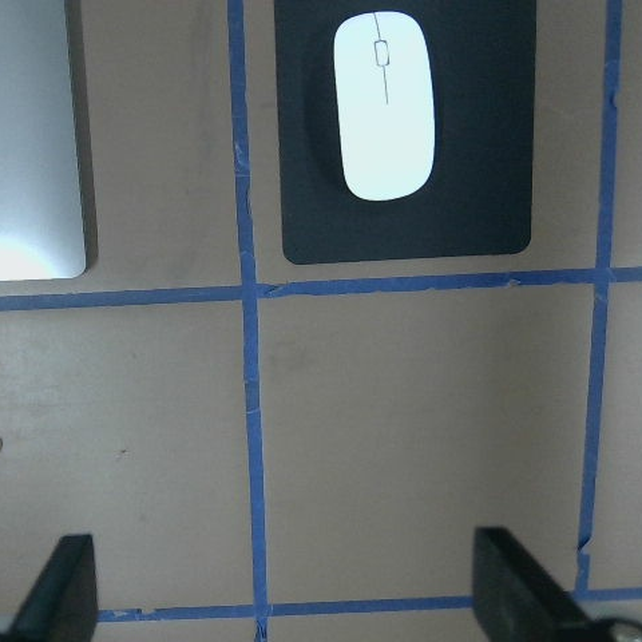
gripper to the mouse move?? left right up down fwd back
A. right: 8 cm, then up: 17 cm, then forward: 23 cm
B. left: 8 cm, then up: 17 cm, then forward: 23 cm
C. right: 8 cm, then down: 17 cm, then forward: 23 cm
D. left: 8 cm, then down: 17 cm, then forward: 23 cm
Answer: A. right: 8 cm, then up: 17 cm, then forward: 23 cm
